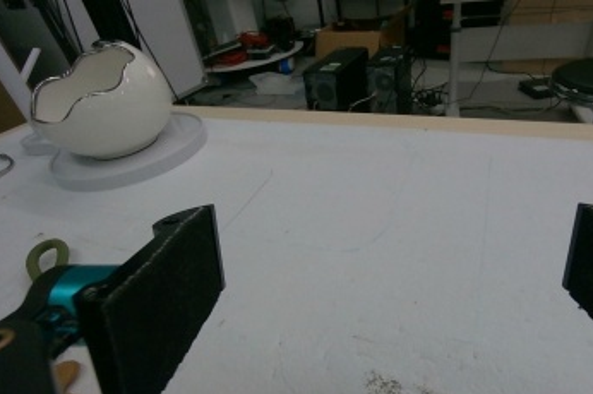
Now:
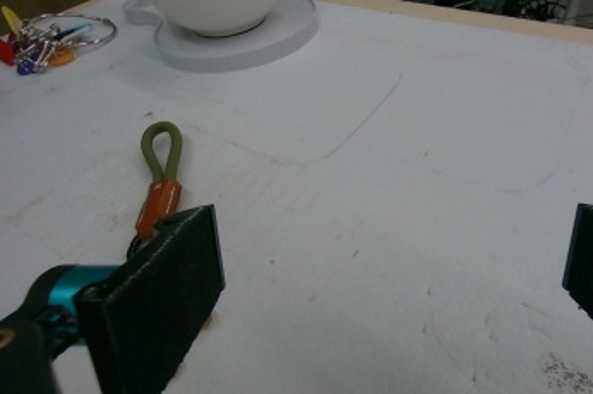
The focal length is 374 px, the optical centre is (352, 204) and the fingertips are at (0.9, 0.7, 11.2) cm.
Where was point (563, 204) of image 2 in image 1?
[390, 253]
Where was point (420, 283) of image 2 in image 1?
[274, 337]
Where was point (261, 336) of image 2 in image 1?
out of view
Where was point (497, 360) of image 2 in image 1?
[331, 385]
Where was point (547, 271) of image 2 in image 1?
[374, 307]
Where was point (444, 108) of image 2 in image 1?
[305, 193]
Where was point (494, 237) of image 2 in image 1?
[336, 288]
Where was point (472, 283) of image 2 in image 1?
[315, 328]
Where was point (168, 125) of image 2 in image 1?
[56, 242]
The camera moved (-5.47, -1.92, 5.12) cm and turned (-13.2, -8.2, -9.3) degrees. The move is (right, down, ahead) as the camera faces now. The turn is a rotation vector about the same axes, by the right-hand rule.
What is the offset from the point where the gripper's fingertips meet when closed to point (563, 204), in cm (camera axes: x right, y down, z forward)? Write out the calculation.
In image 1: (390, 253)
Lens distortion: small
Without the rotation = (390, 253) rotated by (13.2, 8.2, 9.3) degrees = (443, 177)
Disparity in x = 443 − 563 = -120 px
Pixels from centre = 443 − 352 = 91 px
Depth = (focal length × move right − pixels from centre × move ahead) ÷ disparity = (374 × (-5.47) − 91 × 5.12) ÷ (-120) = (-2045.78 − 465.92) ÷ (-120) = -2511.7 ÷ (-120) = 20.9 cm
Right of the camera = (x − centre x) × depth ÷ focal length = (563 − 352) × 20.9 ÷ 374 = 11.8 cm
Down from the camera = (y − centre y) × depth ÷ focal length = (204 − 204) × 20.9 ÷ 374 = 0.0 cm
Offset = (right, down, depth) − fingertips = (11.8, 0.0, 20.9) − (0.9, 0.7, 11.2) = (10.9, -0.7, 9.7) cm
Would the fingertips close on that exact spot? no
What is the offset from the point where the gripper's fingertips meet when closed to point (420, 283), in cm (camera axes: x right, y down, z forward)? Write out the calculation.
In image 1: (274, 337)
Lens distortion: small
Without the rotation = (274, 337) rotated by (13.2, 8.2, 9.3) degrees = (319, 235)
Disparity in x = 319 − 420 = -101 px
Pixels from centre = 319 − 352 = -33 px
Depth = (focal length × move right − pixels from centre × move ahead) ÷ disparity = (374 × (-5.47) − (-33) × 5.12) ÷ (-101) = (-2045.78 − (-168.96)) ÷ (-101) = -1876.82 ÷ (-101) = 18.6 cm
Right of the camera = (x − centre x) × depth ÷ focal length = (420 − 352) × 18.6 ÷ 374 = 3.4 cm
Down from the camera = (y − centre y) × depth ÷ focal length = (283 − 204) × 18.6 ÷ 374 = 3.9 cm
Offset = (right, down, depth) − fingertips = (3.4, 3.9, 18.6) − (0.9, 0.7, 11.2) = (2.5, 3.2, 7.4) cm
Would the fingertips close on that exact spot? no
